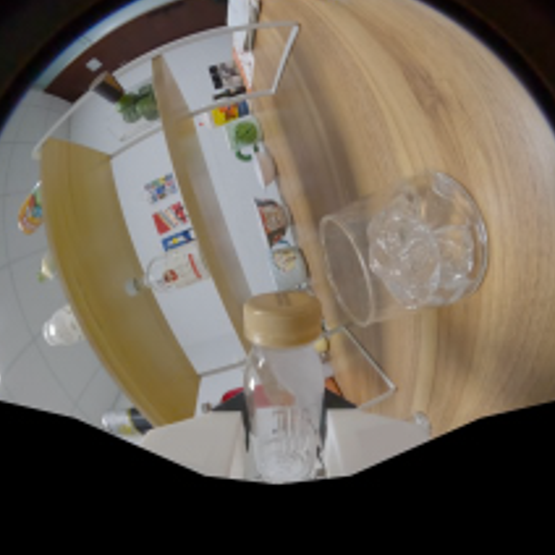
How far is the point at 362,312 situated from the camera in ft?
0.412

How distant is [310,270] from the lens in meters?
0.604

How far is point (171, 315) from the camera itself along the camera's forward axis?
210.8cm

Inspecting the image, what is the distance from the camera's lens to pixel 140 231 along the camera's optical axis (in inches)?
72.16

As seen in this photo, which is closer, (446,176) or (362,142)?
(446,176)

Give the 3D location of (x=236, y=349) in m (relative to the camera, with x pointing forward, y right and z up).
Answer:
(1.914, -0.355, -0.631)

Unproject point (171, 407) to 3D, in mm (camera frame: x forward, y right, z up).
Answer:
(277, -160, -195)

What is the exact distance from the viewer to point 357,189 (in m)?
0.214

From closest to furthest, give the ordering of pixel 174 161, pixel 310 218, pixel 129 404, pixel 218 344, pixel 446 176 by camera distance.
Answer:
pixel 446 176 → pixel 174 161 → pixel 310 218 → pixel 129 404 → pixel 218 344

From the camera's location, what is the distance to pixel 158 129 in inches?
11.38

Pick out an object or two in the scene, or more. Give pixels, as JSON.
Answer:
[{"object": "clear bottle", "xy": [284, 404]}, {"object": "glass", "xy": [407, 244]}, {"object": "desk", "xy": [417, 103]}]

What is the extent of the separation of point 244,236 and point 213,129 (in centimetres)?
106.0

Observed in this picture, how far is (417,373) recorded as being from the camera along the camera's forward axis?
0.195 meters

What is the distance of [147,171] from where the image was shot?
1.686m

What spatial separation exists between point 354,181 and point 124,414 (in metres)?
0.450

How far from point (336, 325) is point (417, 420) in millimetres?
330

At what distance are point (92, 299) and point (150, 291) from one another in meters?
0.159

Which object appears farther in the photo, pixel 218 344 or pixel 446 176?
pixel 218 344
